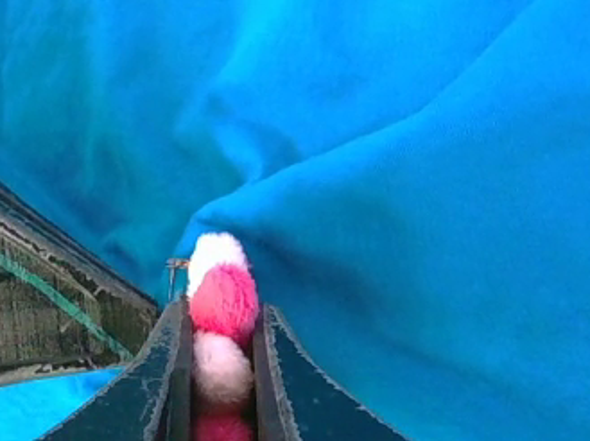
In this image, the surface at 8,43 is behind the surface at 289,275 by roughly 0.054 m.
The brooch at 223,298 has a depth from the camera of 0.133 m.
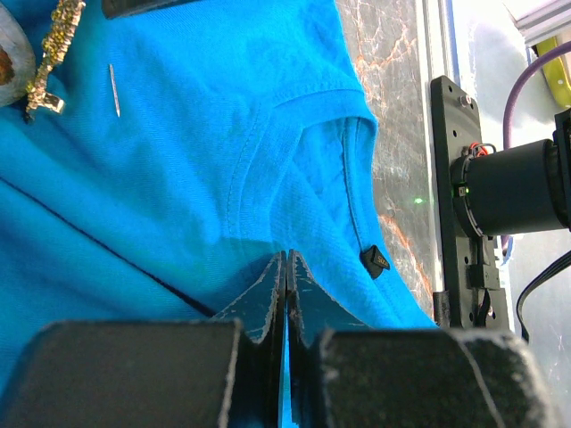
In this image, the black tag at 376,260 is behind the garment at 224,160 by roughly 0.043 m.
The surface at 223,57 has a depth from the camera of 0.147 m.
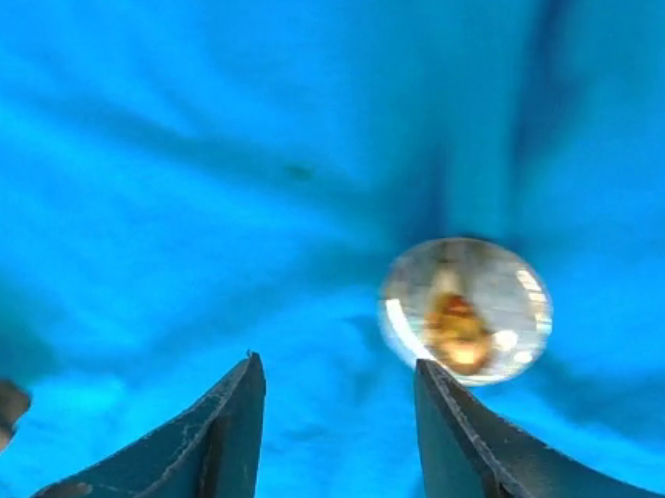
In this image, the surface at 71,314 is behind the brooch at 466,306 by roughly 0.046 m.
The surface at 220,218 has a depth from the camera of 0.173 m.
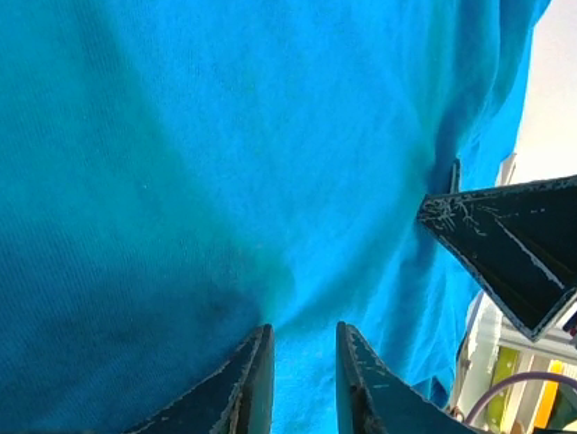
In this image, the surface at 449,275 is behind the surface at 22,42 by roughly 0.226 m.
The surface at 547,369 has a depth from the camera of 0.753 m.
